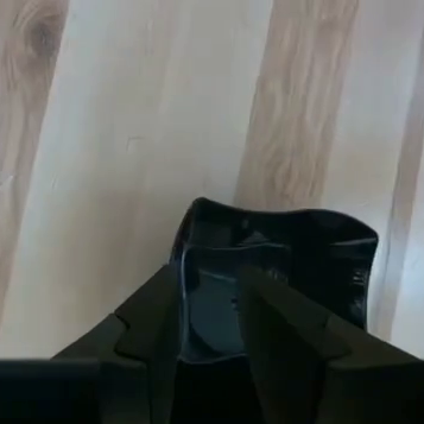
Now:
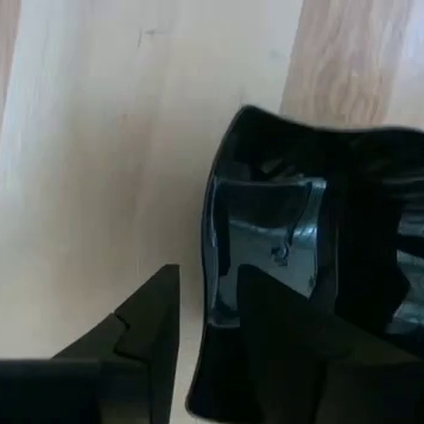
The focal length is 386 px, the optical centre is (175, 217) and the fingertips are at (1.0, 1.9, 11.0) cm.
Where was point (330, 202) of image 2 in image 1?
[279, 261]
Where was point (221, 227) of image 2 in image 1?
[188, 282]
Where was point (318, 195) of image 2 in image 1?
[269, 255]
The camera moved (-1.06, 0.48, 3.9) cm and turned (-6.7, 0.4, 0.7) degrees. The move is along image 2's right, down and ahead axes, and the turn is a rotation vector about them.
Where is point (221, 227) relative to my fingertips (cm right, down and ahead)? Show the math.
Match in image 1: (188, 282)
Lens distortion: small
Corrected for the turn = (188, 282) rotated by (6.7, -0.4, -0.7) degrees = (186, 236)
Disparity in x = 186 - 221 = -35 px
Pixels from centre = 186 - 175 = 11 px
Depth = (focal length * move right - pixels from centre * move ahead) / disparity = (386 * (-1.06) - 11 * 3.9) / (-35) = (-409.16 - 42.9) / (-35) = -452.06 / (-35) = 12.9 cm
Right of the camera = (x - centre x) * depth / focal length = (221 - 175) * 12.9 / 386 = 1.5 cm
Down from the camera = (y - centre y) * depth / focal length = (227 - 217) * 12.9 / 386 = 0.3 cm
From the fingertips = (right, down, depth) - fingertips = (1.5, 0.3, 12.9) - (1.0, 1.9, 11.0) = (0.5, -1.6, 1.9) cm
Between the fingers? no
